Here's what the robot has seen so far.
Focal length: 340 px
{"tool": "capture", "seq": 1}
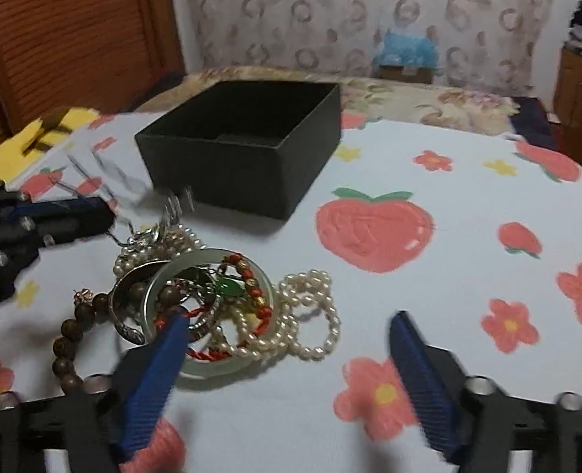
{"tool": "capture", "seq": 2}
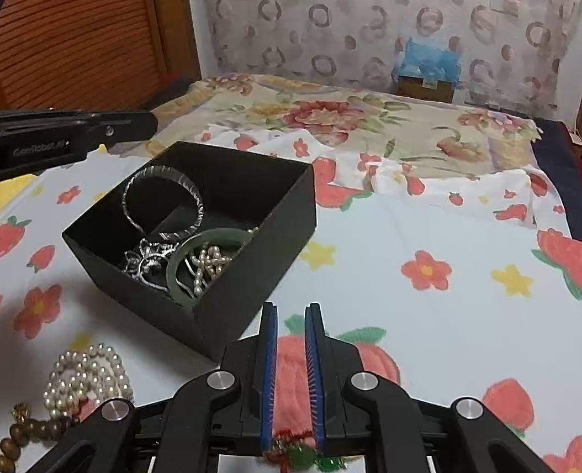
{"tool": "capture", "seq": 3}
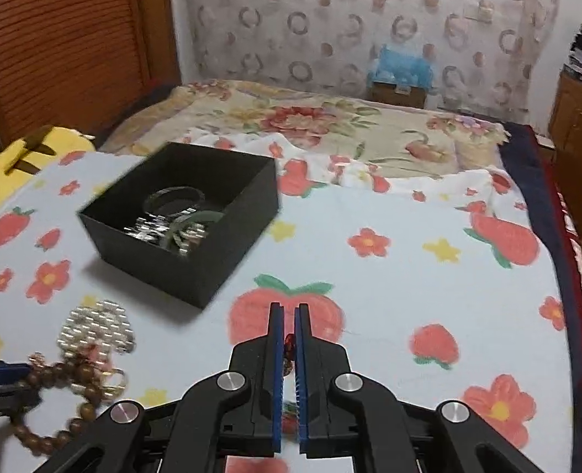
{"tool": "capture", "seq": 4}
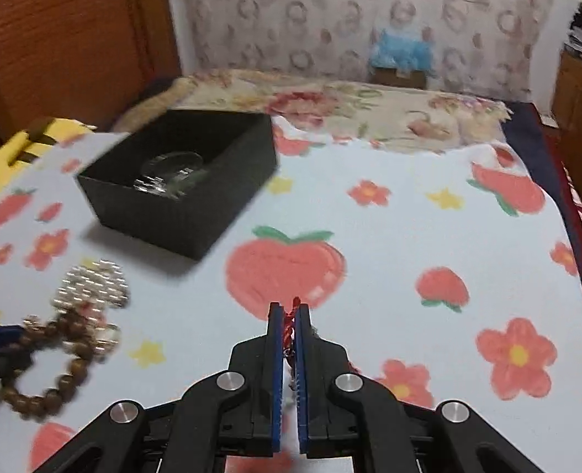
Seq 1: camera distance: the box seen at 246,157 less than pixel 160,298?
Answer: no
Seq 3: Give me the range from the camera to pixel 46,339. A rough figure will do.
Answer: Around 217 mm.
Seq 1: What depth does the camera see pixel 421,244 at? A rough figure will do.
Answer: The camera is 205 mm from pixel 421,244.
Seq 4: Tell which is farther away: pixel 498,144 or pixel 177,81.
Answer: My answer is pixel 177,81.
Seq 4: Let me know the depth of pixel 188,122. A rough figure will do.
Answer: I'd estimate 316 mm.
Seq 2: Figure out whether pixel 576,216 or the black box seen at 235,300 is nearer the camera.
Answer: Looks like the black box seen at 235,300.
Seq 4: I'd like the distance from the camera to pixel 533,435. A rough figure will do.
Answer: I'd say 121 mm.
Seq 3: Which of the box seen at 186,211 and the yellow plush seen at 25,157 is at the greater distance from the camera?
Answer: The yellow plush is more distant.
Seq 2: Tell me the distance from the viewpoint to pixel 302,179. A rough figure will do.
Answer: 210 mm, roughly.
